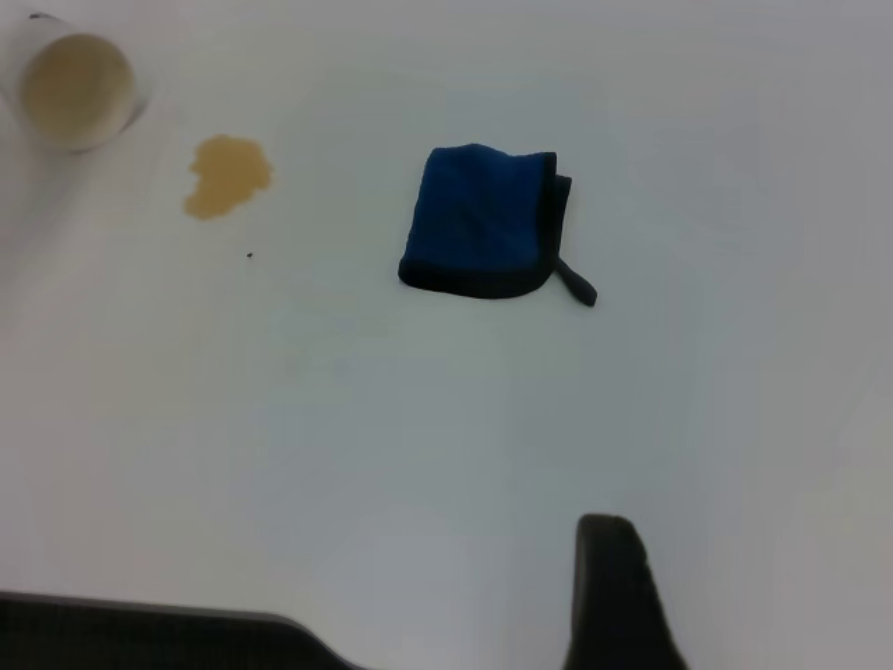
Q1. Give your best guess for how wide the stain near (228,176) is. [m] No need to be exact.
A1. Around 0.06 metres.

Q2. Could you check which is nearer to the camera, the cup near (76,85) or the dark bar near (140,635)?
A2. The dark bar.

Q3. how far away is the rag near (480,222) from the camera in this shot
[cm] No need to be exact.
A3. Around 59 centimetres.

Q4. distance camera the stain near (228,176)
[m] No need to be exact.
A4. Around 0.64 metres.

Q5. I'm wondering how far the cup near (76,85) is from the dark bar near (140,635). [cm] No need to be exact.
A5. Around 40 centimetres.

